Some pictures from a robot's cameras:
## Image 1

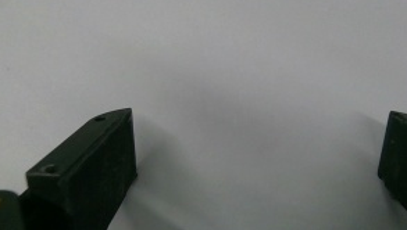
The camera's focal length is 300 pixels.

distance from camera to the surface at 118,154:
80 mm
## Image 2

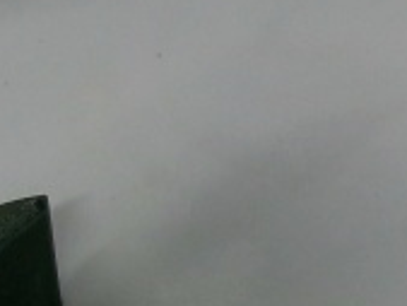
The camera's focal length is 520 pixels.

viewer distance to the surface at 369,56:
126 mm
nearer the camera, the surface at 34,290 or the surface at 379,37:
the surface at 34,290
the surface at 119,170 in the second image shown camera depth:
118 mm
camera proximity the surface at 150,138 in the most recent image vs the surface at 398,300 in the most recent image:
the surface at 398,300 in the most recent image
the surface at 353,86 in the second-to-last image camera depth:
114 mm
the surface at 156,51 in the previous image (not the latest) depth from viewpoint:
125 mm
